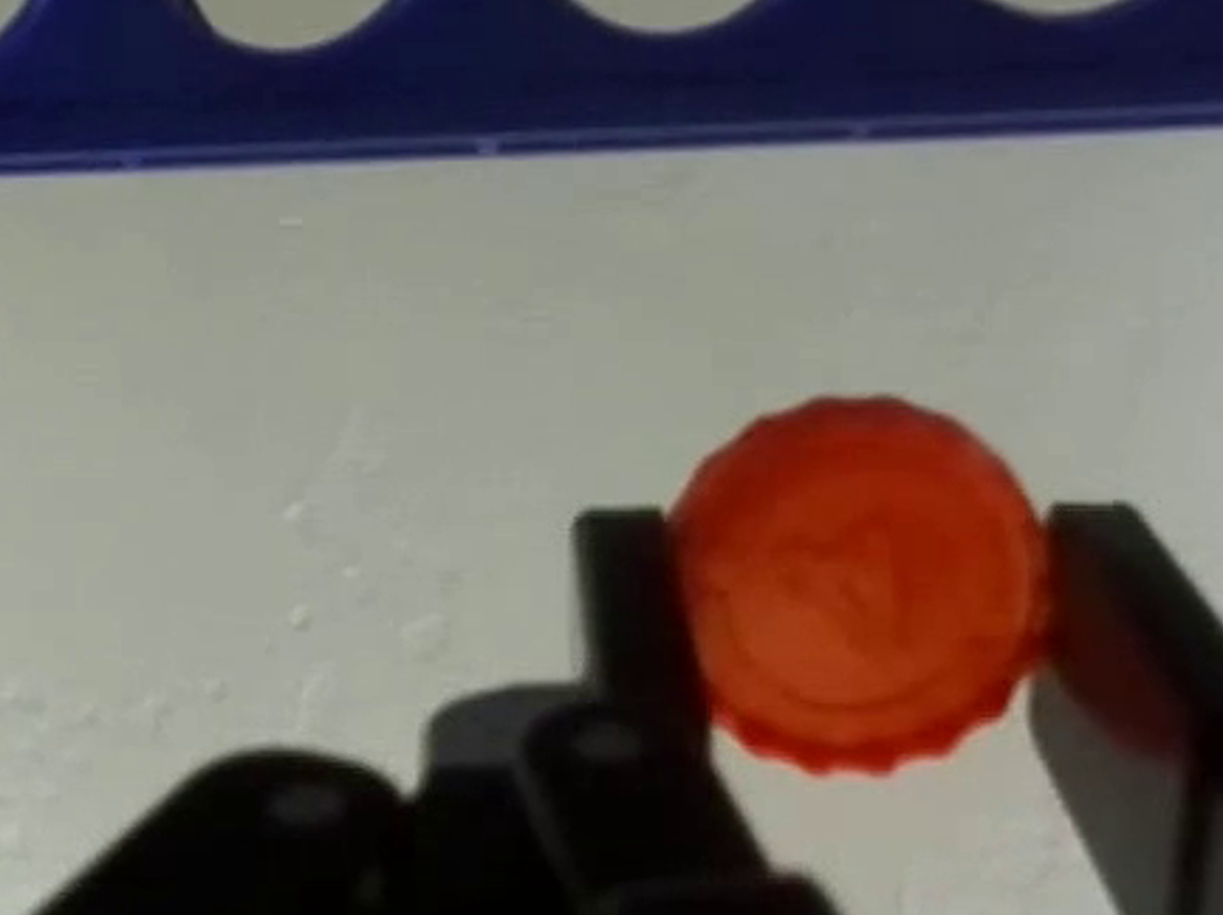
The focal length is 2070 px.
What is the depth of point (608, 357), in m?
0.34
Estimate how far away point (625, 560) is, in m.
0.16
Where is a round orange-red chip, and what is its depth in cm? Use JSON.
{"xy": [854, 523], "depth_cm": 15.9}
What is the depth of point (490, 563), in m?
0.34
